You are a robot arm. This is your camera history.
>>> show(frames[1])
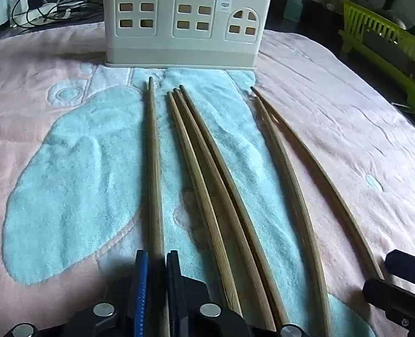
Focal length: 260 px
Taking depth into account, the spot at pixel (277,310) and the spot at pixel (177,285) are 62 mm apart.
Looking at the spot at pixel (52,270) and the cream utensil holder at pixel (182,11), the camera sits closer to the spot at pixel (52,270).
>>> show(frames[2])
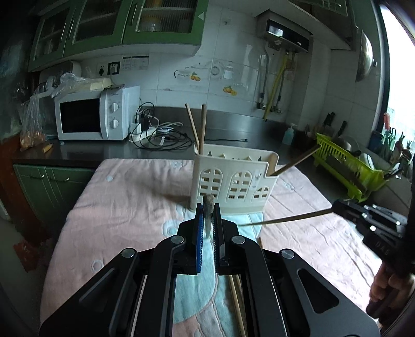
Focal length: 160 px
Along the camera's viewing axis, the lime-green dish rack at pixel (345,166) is 560 mm out.
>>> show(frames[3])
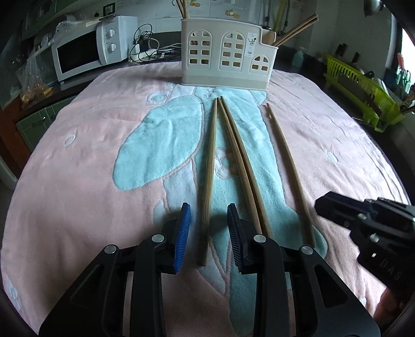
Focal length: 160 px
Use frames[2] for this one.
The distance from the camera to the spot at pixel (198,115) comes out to 1015 mm.
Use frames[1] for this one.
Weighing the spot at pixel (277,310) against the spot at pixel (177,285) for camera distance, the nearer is the spot at pixel (177,285).
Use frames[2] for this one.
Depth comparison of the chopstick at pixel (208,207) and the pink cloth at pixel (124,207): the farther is the pink cloth.
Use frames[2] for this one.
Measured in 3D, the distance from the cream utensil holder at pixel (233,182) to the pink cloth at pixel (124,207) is 250 mm.
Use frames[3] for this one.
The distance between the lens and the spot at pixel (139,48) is 543 mm.
